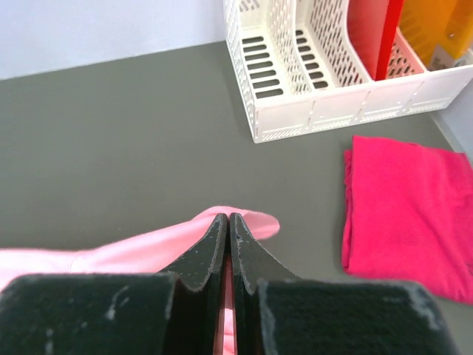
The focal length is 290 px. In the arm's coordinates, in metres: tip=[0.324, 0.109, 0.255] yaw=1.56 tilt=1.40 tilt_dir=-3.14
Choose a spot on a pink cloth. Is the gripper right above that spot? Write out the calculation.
Pink cloth: at (409, 225)
Spot straight below the gripper: (243, 293)
Error right in the picture ≈ 0.206 m
Error up in the picture ≈ 0.071 m
Picture right, in the arm's axes = (cos(yaw), sin(yaw)) = (cos(1.56), sin(1.56)) = (0.011, 1.000)
Picture up, in the arm's axes = (-sin(yaw), cos(yaw)) = (-1.000, 0.011)
Move = error right × picture right + error up × picture up = 0.206 × (0.011, 1.000) + 0.071 × (-1.000, 0.011) = (-0.069, 0.207) m
New position = tip + move = (0.324, 0.109) + (-0.069, 0.207) = (0.255, 0.316) m
Length of the move = √((-0.069)² + 0.207²) = 0.218 m
Lined up (within 0.02 m)? 0.218 ≥ 0.02, so no
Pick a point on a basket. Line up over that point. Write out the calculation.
Basket: at (304, 80)
Spot straight below the gripper: (243, 293)
Error right in the picture ≈ 0.094 m
Error up in the picture ≈ 0.272 m
Picture right, in the arm's axes = (cos(yaw), sin(yaw)) = (cos(1.56), sin(1.56)) = (0.011, 1.000)
Picture up, in the arm's axes = (-sin(yaw), cos(yaw)) = (-1.000, 0.011)
Move = error right × picture right + error up × picture up = 0.094 × (0.011, 1.000) + 0.272 × (-1.000, 0.011) = (-0.271, 0.097) m
New position = tip + move = (0.324, 0.109) + (-0.271, 0.097) = (0.053, 0.206) m
Length of the move = √((-0.271)² + 0.097²) = 0.288 m
Lined up to begin with (within 0.02 m)? 0.288 ≥ 0.02, so no
